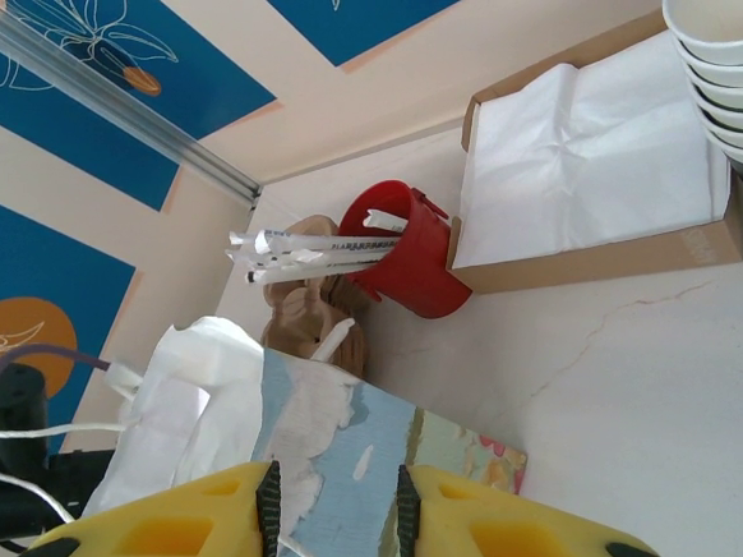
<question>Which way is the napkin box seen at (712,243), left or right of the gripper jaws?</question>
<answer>right</answer>
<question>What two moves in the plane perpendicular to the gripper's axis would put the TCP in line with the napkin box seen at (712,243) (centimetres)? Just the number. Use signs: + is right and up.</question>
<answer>(24.9, -3.9)</answer>
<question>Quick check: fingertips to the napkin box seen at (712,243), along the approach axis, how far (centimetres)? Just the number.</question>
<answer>24.7</answer>
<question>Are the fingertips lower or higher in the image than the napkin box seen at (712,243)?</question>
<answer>lower</answer>
